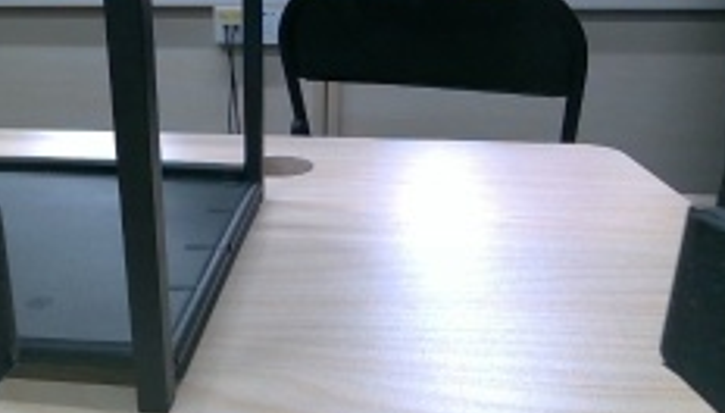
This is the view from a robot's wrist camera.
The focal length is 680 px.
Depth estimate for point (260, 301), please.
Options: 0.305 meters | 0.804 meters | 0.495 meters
0.305 meters
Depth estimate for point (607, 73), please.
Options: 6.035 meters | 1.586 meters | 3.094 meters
1.586 meters
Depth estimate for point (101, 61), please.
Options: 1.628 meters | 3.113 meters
1.628 meters
